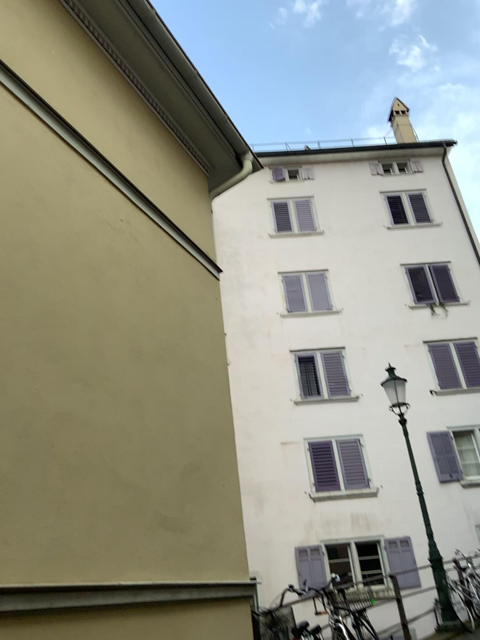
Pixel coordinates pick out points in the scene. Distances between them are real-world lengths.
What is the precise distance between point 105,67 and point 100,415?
123 inches

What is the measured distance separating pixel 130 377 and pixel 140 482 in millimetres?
686

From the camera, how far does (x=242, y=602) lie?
4070mm

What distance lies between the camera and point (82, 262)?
3.50m

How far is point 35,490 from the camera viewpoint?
259cm

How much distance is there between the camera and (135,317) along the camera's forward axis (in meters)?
3.87

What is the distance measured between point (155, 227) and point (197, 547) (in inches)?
101

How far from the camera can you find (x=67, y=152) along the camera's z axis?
372 centimetres

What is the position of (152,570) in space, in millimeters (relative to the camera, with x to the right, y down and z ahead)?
(-533, 1515, 3219)

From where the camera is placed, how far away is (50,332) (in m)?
3.03

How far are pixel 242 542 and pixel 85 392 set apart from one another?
211 cm

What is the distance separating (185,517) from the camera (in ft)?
12.1

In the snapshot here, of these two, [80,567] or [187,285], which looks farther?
[187,285]

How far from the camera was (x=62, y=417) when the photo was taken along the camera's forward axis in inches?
115

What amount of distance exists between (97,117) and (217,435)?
2764 millimetres

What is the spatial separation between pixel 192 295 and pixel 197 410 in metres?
1.13

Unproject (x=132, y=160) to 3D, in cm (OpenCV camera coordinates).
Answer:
(-93, -136, 459)

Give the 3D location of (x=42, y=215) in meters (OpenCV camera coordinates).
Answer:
(-1.22, -0.63, 3.28)

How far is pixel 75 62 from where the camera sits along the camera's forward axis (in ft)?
13.8
